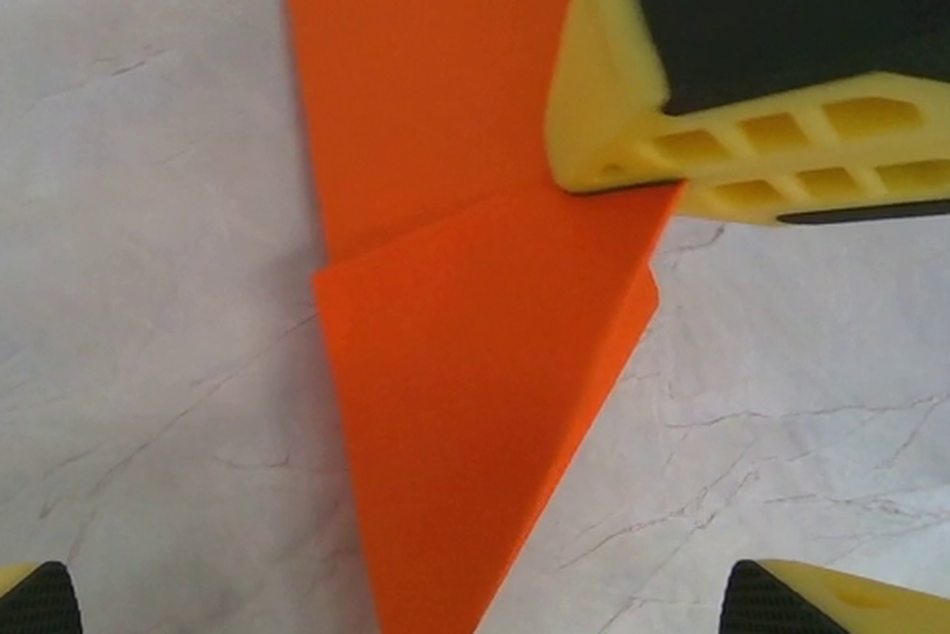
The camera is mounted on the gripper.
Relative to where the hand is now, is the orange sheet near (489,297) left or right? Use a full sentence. In this image, the orange sheet near (489,297) sits on the gripper's right.
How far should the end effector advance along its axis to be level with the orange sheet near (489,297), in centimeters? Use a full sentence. In the gripper's forward direction, the gap from the tips to the orange sheet near (489,297) measures 5.6cm.
